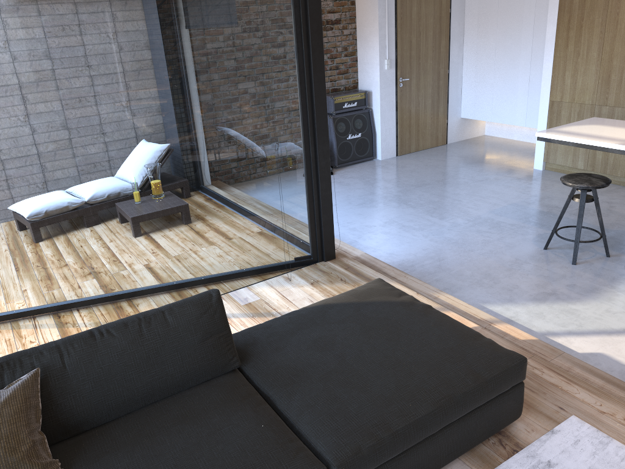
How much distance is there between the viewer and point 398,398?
206 cm

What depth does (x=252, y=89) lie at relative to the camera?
3549 millimetres

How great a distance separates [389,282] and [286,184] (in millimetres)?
1001

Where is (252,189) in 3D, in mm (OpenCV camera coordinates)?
(-417, -373, 3793)

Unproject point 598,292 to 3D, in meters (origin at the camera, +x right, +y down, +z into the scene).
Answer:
(2.01, 0.35, 3.81)

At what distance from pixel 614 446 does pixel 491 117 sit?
6.17 metres

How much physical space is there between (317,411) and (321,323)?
597 millimetres

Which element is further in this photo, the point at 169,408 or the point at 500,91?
the point at 500,91

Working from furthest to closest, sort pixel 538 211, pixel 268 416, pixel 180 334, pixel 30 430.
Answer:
1. pixel 538 211
2. pixel 180 334
3. pixel 268 416
4. pixel 30 430

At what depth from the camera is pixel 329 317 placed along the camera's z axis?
2622mm

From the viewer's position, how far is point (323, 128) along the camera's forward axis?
3737 mm

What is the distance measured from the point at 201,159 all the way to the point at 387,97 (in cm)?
430

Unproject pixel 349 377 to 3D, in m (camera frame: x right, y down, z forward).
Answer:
(0.15, 0.55, 2.19)

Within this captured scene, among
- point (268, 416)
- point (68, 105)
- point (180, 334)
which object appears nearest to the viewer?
point (268, 416)

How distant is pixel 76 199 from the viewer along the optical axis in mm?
3492

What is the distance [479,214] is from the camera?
5368 mm

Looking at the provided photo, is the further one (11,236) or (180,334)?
(11,236)

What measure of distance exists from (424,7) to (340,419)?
6545 mm

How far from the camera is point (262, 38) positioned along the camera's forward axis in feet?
11.3

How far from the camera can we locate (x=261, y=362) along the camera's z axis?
2.35 metres

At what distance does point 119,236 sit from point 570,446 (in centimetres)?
290

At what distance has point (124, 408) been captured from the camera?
6.77 feet

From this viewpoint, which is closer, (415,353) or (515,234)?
(415,353)
